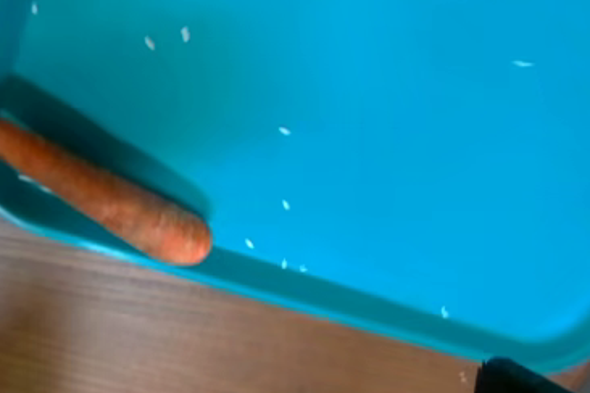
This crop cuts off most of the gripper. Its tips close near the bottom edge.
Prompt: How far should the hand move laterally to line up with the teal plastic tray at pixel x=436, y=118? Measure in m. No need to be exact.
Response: 0.11 meters right

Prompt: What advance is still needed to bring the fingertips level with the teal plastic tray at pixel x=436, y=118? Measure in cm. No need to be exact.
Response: 18 centimeters

